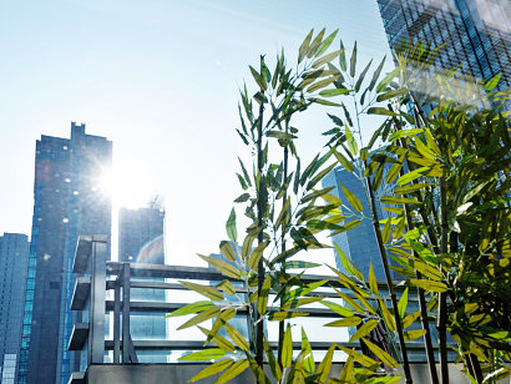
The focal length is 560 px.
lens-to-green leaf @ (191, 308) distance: 1.60 m.
